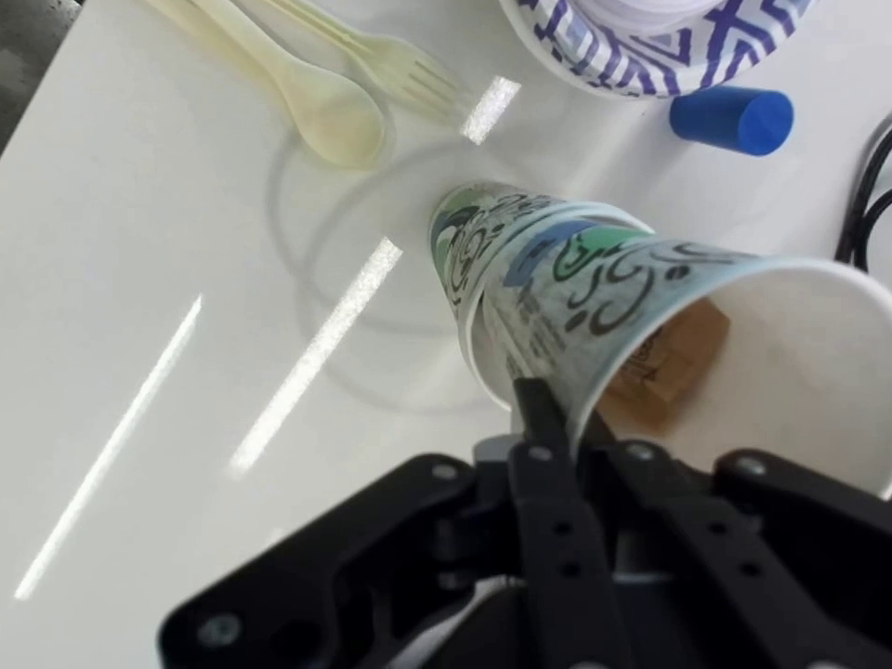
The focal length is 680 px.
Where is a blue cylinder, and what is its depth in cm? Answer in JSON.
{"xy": [731, 119], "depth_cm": 31.7}
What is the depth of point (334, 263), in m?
0.357
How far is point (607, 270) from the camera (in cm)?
16.5
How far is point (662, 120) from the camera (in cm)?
36.4
